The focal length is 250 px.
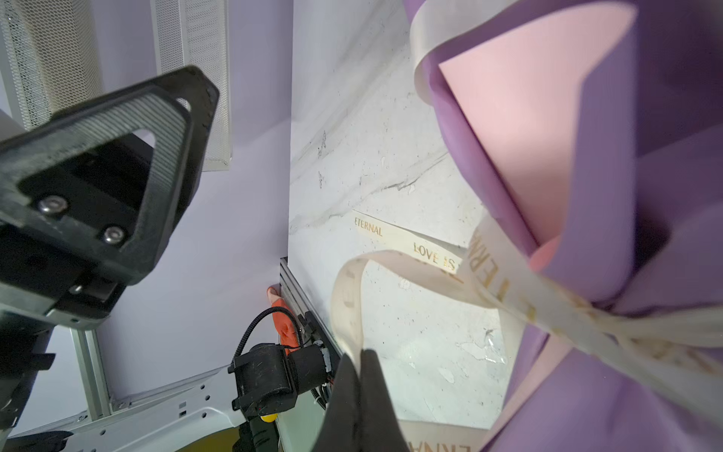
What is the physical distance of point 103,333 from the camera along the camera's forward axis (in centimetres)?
53.0

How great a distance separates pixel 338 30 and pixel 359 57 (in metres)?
0.08

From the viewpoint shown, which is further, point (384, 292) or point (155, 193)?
point (384, 292)

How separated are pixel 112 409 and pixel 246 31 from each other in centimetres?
81.3

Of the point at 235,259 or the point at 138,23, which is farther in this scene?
the point at 235,259

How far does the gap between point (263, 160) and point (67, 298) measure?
52.1 cm

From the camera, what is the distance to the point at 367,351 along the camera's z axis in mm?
91

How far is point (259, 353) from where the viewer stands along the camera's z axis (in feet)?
1.28

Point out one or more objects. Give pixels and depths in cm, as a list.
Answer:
- ribbon (391,234): 28.6 cm

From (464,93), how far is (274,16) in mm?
593

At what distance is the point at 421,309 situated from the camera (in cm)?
25.2

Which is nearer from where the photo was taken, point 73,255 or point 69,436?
point 73,255

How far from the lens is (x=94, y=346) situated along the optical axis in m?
0.51

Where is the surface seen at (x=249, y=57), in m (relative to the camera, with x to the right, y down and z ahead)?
(-0.221, -0.312, 0.524)

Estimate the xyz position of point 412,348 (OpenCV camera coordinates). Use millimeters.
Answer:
(58, 127, 267)

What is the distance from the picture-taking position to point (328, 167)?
41.0cm

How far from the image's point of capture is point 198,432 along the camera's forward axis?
0.35 m

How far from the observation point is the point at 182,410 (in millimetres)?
338
